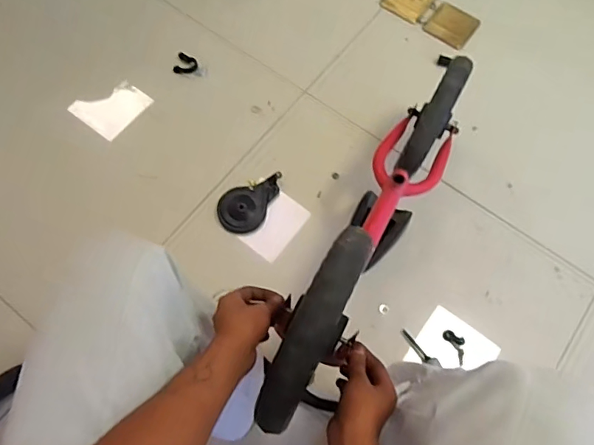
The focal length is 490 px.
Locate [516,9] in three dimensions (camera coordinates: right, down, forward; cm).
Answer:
(60.0, -58.1, 133.3)

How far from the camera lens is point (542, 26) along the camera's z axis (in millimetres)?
1316

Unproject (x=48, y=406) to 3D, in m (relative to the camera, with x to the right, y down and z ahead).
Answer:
(-0.201, 0.149, 0.394)

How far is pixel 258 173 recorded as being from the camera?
111.1 cm

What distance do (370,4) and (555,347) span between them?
0.958 metres

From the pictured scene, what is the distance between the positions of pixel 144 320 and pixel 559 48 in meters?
1.269

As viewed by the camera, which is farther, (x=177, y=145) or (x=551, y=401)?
(x=177, y=145)

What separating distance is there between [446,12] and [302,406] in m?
1.055

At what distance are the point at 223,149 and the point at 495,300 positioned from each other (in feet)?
2.241

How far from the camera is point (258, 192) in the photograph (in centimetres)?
107.0

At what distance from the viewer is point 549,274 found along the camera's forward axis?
104.4cm

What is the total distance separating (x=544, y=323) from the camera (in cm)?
100.7

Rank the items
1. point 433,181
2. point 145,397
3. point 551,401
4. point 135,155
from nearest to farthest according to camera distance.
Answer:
point 551,401
point 145,397
point 433,181
point 135,155

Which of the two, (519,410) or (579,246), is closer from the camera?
(519,410)

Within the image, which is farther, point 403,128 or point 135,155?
point 135,155

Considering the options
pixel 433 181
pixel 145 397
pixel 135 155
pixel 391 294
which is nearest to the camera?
pixel 145 397

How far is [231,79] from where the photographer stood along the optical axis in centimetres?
121.0

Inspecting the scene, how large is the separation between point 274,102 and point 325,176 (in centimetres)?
23.8

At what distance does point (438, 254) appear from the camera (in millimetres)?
1076

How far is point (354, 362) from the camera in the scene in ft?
1.887

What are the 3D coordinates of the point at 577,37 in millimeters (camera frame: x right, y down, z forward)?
(732, -483, 1276)

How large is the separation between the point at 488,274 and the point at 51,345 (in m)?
0.872

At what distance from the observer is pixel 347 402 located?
1.740 ft
